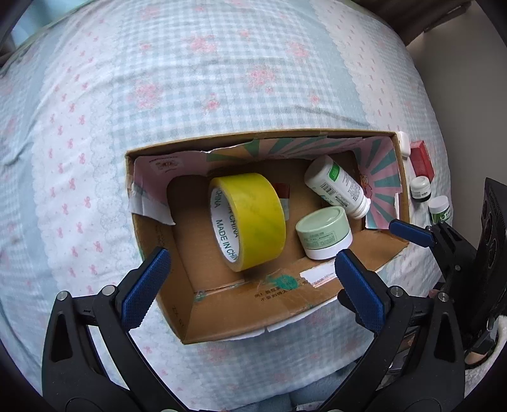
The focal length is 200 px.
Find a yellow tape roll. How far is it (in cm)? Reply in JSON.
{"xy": [247, 212], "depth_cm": 15.6}
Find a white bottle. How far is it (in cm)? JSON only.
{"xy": [324, 176], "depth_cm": 23.0}
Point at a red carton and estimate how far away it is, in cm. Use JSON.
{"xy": [420, 157], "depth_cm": 33.0}
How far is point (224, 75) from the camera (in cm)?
24.2
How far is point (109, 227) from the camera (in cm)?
19.8
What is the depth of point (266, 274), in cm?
23.8
